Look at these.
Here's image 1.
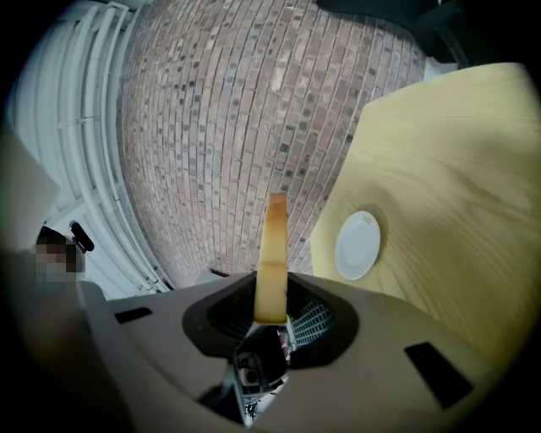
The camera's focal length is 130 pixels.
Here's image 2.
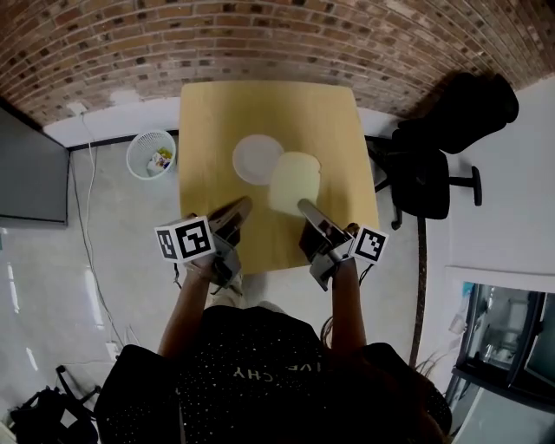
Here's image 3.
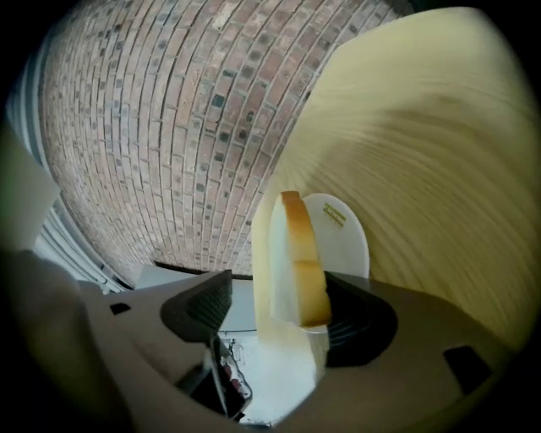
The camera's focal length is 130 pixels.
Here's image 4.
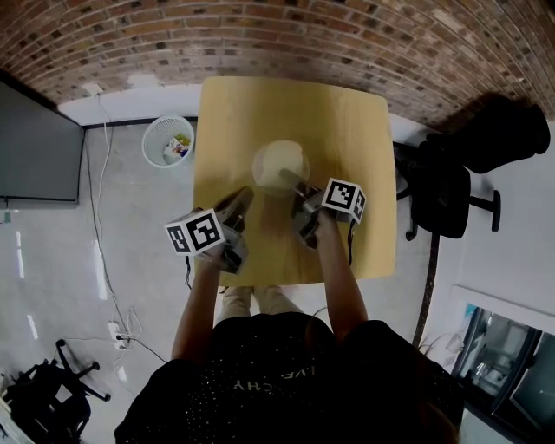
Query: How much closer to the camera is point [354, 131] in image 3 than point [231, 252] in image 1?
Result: 103.2 cm
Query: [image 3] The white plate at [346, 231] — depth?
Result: 10.7 cm
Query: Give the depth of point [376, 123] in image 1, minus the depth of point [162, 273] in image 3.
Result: -70.2 cm
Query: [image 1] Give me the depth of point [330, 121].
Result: 50.7 cm
